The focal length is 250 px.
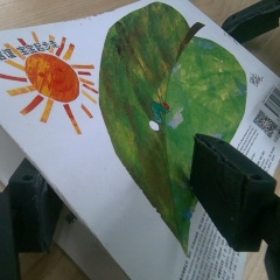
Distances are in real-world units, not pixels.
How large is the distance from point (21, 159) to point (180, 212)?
0.075m

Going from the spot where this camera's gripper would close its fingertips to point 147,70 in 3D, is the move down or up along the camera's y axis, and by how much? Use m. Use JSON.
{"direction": "up", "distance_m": 0.042}

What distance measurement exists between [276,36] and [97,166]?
9.71 inches

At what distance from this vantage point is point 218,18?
0.769 feet

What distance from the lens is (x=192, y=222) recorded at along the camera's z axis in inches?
3.75

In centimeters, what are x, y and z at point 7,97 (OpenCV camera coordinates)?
(-4.1, -1.3, 7.4)

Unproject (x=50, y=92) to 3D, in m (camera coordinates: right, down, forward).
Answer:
(-0.031, -0.016, 0.084)

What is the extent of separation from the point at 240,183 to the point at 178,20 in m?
0.137

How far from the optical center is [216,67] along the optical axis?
170mm

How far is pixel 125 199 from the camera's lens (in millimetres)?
82

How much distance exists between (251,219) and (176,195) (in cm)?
2.7

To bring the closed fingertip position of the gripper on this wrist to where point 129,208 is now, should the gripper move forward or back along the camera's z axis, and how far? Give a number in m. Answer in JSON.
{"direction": "back", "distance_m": 0.032}

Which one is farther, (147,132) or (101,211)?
(147,132)

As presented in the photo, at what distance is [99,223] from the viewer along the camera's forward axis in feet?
0.240

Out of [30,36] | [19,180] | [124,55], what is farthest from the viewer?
[124,55]

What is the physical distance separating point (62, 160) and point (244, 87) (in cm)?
14.0

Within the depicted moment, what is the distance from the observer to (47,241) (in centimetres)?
7.1

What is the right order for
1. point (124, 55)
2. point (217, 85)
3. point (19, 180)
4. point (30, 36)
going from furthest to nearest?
point (217, 85)
point (124, 55)
point (30, 36)
point (19, 180)

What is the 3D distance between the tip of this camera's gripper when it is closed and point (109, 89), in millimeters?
31

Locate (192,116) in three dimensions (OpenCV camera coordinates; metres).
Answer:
(0.025, -0.012, 0.128)

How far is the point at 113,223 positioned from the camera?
2.99 inches

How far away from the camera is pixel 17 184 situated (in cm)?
6.4

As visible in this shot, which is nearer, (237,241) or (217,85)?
(237,241)

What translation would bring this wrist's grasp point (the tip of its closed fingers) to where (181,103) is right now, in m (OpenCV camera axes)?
(0.027, -0.026, 0.015)

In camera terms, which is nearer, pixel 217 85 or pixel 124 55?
pixel 124 55

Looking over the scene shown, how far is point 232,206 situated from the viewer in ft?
0.251
